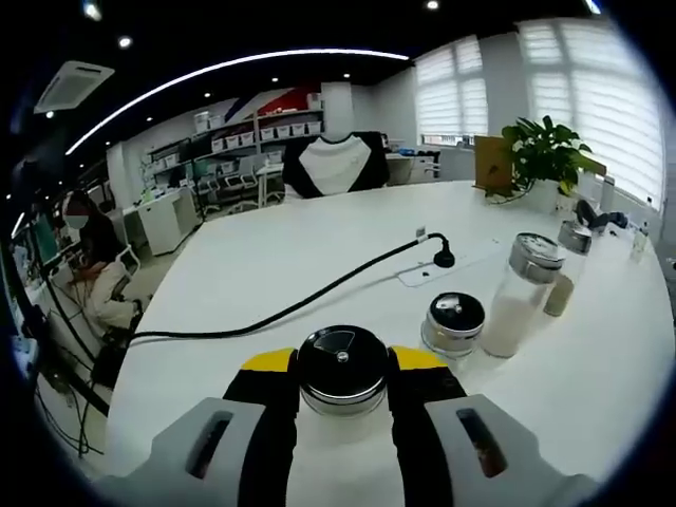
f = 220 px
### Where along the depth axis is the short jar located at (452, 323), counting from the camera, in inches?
The short jar located at (452, 323) sits about 5.0 inches away.

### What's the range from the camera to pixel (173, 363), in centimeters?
18.8 centimeters.

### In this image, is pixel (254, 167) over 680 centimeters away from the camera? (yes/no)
no

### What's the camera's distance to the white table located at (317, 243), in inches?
Close to 18.3 inches.

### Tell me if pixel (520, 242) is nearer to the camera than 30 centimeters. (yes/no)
yes

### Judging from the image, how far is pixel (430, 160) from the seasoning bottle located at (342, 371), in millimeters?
Best guess: 3191 millimeters.

